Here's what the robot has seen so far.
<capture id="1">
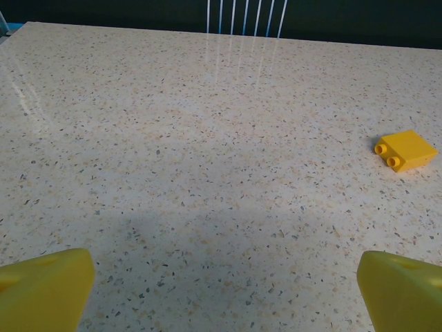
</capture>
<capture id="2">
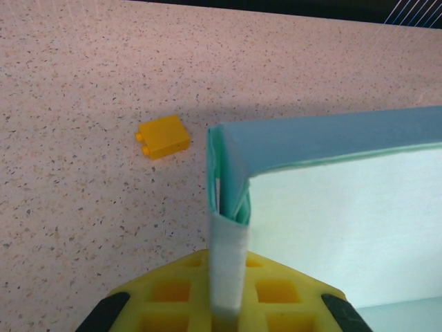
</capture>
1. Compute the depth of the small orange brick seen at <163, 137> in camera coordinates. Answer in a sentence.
The distance from the camera to the small orange brick seen at <163, 137> is 24.1 cm.
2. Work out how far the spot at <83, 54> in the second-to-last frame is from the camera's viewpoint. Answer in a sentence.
Along the camera's viewing axis, the spot at <83, 54> in the second-to-last frame is 33.5 cm out.
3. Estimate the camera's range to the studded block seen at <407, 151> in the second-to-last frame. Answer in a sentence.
The studded block seen at <407, 151> in the second-to-last frame appears at a camera distance of 23.2 cm.
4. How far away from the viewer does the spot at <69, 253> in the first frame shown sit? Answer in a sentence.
The estimated depth of the spot at <69, 253> in the first frame shown from the camera is 8.4 cm.
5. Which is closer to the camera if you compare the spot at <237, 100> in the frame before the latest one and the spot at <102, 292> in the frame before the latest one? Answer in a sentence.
Comparing how far the spot at <237, 100> in the frame before the latest one and the spot at <102, 292> in the frame before the latest one are from the camera, the nearer is the spot at <102, 292> in the frame before the latest one.
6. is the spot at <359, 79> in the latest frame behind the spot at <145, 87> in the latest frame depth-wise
yes
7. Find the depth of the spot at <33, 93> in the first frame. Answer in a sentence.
The photo places the spot at <33, 93> in the first frame at a depth of 27.6 cm.
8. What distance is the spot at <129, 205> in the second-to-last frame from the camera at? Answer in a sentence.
Along the camera's viewing axis, the spot at <129, 205> in the second-to-last frame is 19.6 cm out.
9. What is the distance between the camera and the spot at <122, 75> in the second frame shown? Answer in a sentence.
The spot at <122, 75> in the second frame shown lies at roughly 29.1 cm from the camera.
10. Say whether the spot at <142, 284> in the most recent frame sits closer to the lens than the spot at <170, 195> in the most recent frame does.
yes
